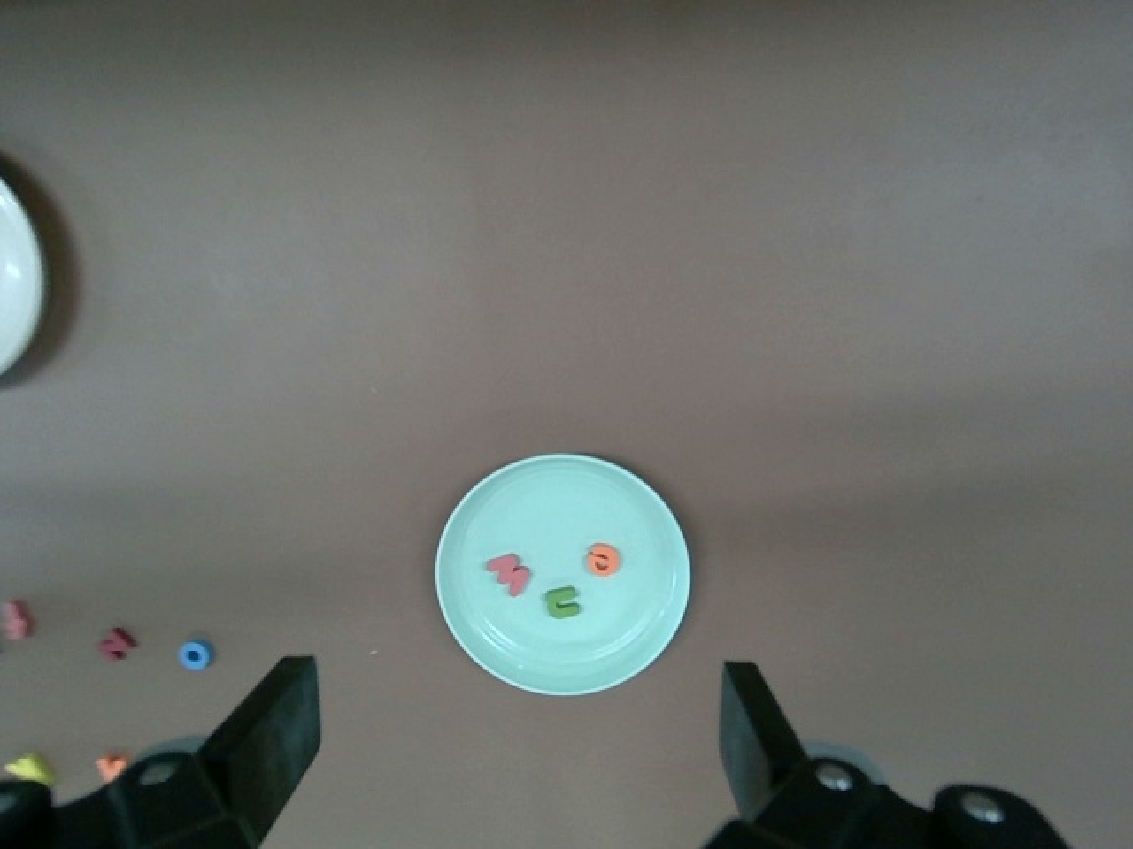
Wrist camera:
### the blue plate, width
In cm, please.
19.9 cm.

